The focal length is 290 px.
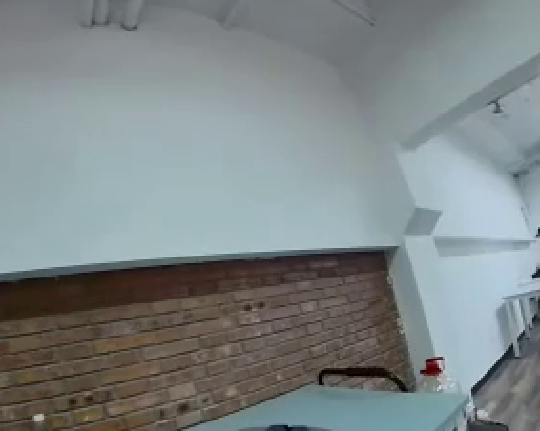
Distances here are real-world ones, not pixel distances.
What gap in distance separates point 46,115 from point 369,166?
185.8 cm

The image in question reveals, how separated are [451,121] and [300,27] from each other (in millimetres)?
1279

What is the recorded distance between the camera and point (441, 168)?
2.79 m

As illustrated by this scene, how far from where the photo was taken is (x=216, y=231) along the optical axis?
118.7 cm

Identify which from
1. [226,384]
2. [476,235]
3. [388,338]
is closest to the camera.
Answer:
[226,384]

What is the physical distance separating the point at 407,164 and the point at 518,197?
464.6 centimetres

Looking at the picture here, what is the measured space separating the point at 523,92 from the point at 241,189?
158.68 inches

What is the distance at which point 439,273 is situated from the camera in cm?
186.6

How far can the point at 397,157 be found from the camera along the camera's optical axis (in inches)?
74.05

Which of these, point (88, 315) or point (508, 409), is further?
point (508, 409)

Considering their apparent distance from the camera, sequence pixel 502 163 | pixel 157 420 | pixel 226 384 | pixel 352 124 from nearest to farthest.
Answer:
1. pixel 157 420
2. pixel 226 384
3. pixel 352 124
4. pixel 502 163

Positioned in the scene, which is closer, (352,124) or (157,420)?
(157,420)

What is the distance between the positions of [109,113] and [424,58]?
1.94 meters

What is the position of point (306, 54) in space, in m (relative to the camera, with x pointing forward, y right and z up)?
(2.287, 0.274, 1.314)

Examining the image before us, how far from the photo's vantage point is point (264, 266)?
1.39 m

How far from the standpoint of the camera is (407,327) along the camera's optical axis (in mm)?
1696

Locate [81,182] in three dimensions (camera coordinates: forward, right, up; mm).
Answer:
(1003, -699, 150)

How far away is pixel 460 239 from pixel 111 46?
9.992 ft

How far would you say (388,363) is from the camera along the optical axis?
1.52m

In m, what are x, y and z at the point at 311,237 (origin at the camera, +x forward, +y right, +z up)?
(1.439, 0.210, -0.106)

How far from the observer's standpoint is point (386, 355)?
154.1 cm

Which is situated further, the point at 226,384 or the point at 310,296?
the point at 310,296

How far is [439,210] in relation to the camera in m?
1.90
